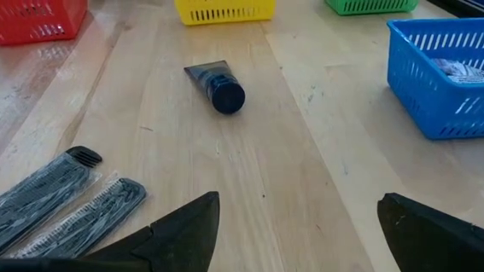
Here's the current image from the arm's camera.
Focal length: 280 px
Along the approach axis, how far is the comb near 73,235 ahead of the jaws? Round it.
Answer:
About 4 centimetres along the axis.
Where is the comb near 73,235 vertically relative to where my hand is pointing, in the wrist camera image? Round it.
Answer:
Roughly 4 centimetres down.
relative position of the dark tube near 212,75 wrt fingertips in gripper coords
Round it.
Answer:
6 centimetres left, 4 centimetres up and 16 centimetres forward.
Sideways move to line up with the comb near 73,235, please. Round it.
Answer:
12 centimetres left.
